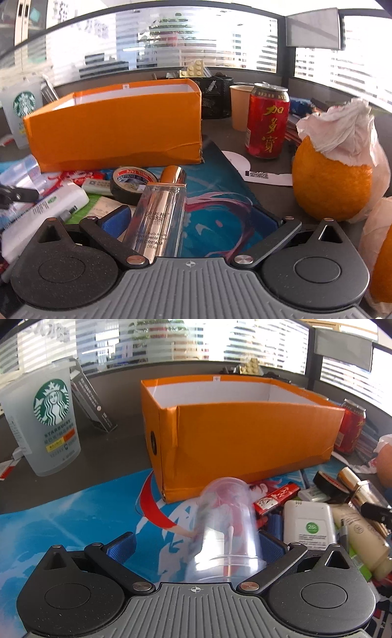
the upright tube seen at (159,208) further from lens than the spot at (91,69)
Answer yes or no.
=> No.
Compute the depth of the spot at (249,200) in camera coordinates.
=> Around 197mm.
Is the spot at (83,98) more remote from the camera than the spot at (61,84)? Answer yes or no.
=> No.
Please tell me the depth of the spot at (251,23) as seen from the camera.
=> Around 420mm.
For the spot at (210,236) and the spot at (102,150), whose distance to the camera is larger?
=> The spot at (102,150).
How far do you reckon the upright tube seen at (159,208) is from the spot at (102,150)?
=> Around 158mm.
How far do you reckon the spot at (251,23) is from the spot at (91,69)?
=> Around 511mm.
